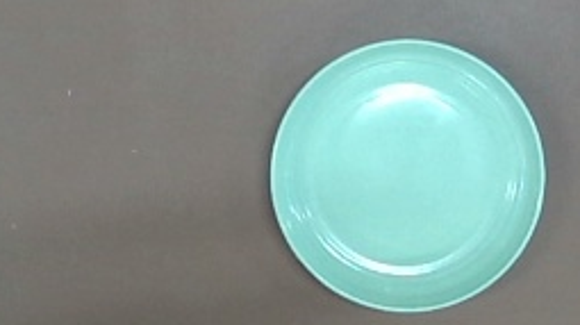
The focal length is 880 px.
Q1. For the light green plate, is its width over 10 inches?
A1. no

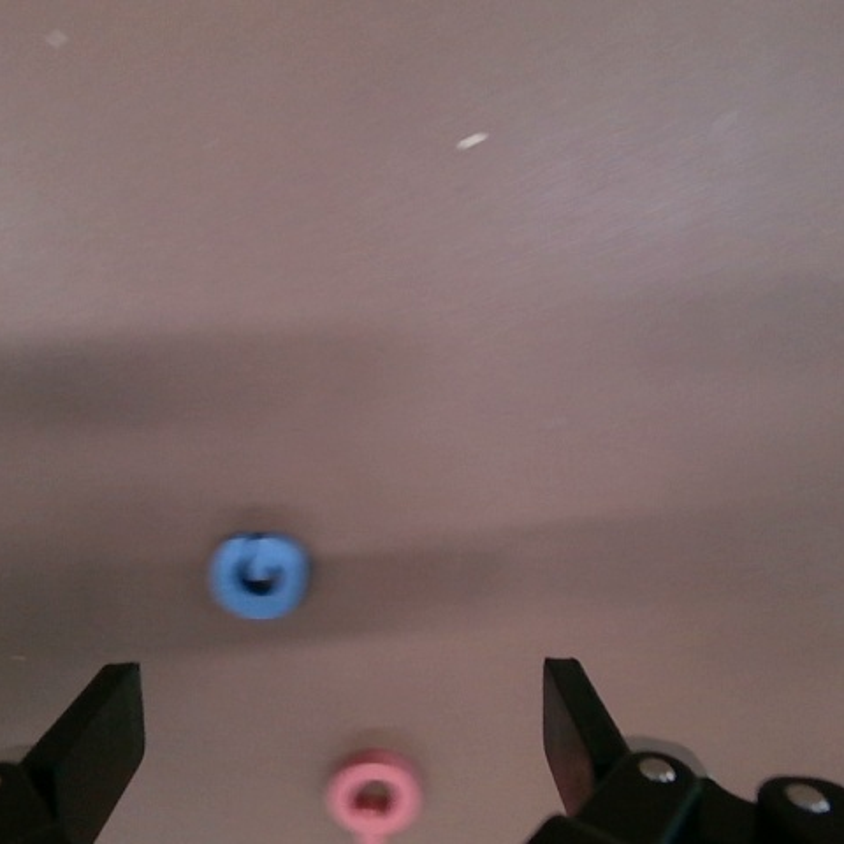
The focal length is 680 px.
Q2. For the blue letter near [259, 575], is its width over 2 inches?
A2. no

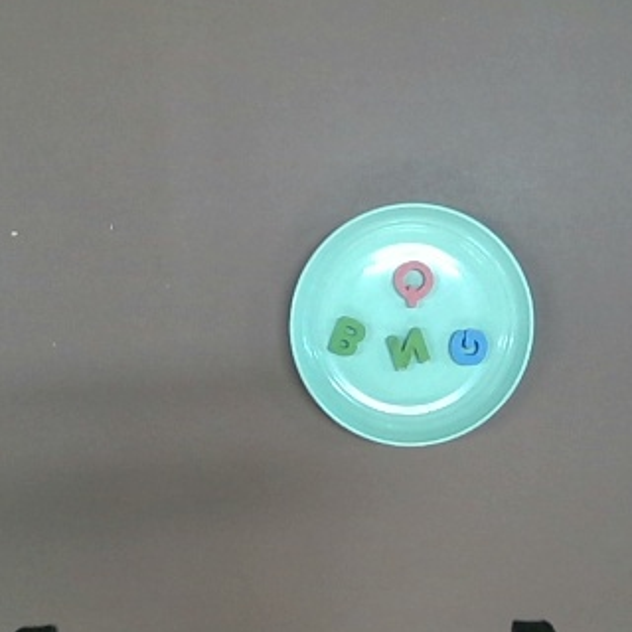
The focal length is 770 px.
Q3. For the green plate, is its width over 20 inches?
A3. no

